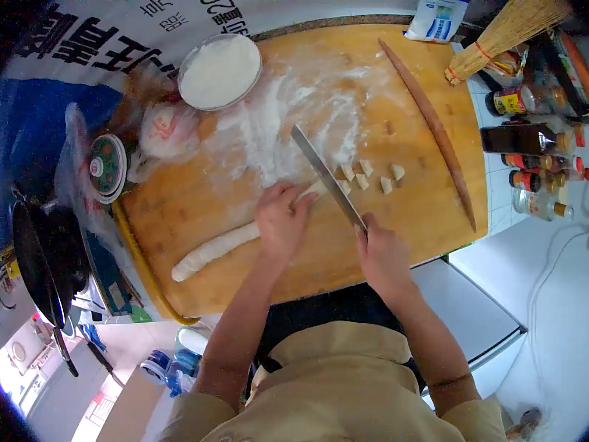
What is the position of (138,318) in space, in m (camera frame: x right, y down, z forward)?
(-0.484, 0.289, 0.522)

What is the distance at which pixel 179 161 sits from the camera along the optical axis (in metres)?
0.37

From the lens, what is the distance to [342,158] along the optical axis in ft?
1.24

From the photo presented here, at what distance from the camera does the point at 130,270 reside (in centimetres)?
46.6

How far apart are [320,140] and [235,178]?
0.16 m

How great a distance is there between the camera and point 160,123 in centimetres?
31.0

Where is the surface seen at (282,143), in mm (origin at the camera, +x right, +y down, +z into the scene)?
(-21, -134, 372)

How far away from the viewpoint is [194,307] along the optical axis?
0.47 meters

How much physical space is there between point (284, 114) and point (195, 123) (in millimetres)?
155

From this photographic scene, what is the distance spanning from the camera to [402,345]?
1.113 feet

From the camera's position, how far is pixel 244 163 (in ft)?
1.26

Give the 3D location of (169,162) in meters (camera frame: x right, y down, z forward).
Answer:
(-0.233, -0.109, 0.365)

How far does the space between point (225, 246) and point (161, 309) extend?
0.30 m

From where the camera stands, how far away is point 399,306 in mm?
282

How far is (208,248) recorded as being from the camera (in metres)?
0.41
